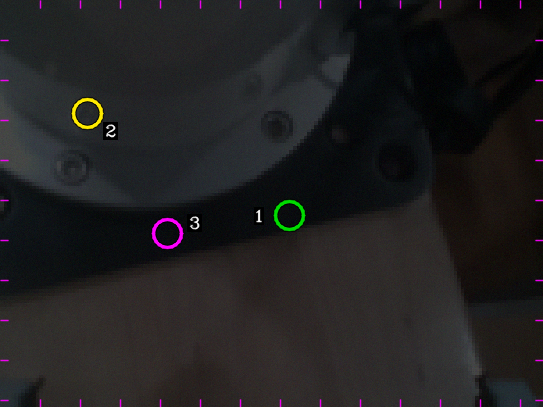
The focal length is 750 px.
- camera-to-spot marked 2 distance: 13.1 cm
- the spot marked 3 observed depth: 18.6 cm
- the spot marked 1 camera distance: 20.9 cm
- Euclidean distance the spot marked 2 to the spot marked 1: 8.9 cm
